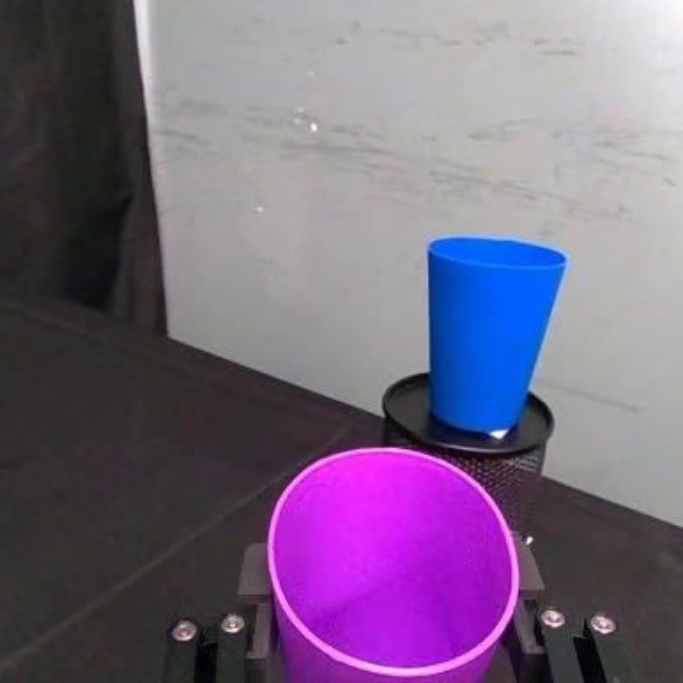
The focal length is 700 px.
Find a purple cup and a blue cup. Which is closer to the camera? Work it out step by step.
Purple cup: at (393, 556), depth ≈ 17.3 cm
Blue cup: at (496, 287), depth ≈ 29.5 cm
Depths: 17.3 < 29.5
Closer to the camera: purple cup
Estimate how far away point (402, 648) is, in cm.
18.0
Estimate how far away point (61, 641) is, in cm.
31.5
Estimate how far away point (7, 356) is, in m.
0.609
